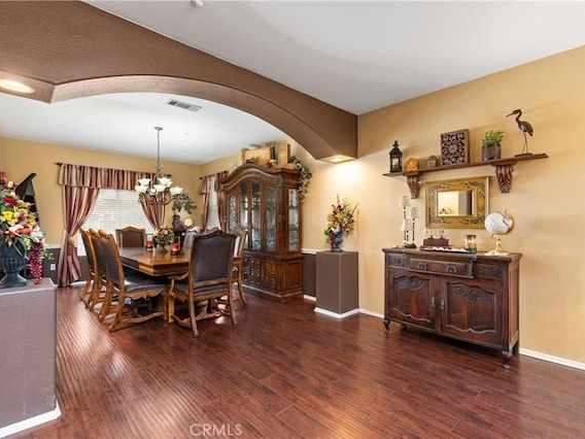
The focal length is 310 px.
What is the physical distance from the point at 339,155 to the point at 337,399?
2.87 m

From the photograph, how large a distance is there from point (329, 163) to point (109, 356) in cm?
357

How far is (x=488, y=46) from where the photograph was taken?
2.64 metres

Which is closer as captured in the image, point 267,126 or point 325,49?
point 325,49

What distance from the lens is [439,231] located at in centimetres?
350

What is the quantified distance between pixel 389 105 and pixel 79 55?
327 cm

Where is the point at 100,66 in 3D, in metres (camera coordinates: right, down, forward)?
(-1.34, -1.06, 2.12)

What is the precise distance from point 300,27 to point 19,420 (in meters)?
3.19

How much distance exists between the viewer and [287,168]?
4.89 m

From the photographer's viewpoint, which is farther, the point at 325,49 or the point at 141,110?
the point at 141,110

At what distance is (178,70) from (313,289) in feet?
11.5

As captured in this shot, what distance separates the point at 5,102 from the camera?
3729mm

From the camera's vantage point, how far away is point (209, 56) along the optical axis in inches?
106

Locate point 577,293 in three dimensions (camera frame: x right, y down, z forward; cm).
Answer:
(243, 63, 268)

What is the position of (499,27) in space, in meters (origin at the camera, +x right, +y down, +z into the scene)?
(1.56, -1.45, 2.37)

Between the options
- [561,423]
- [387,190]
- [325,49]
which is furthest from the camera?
[387,190]

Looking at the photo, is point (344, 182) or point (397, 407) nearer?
point (397, 407)

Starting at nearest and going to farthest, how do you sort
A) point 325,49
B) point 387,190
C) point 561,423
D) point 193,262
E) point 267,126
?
point 561,423
point 325,49
point 193,262
point 387,190
point 267,126

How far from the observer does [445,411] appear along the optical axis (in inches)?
79.7

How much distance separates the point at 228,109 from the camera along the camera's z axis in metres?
4.06

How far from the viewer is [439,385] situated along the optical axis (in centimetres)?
234

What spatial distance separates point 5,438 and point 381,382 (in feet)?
7.89

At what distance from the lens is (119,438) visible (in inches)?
68.5
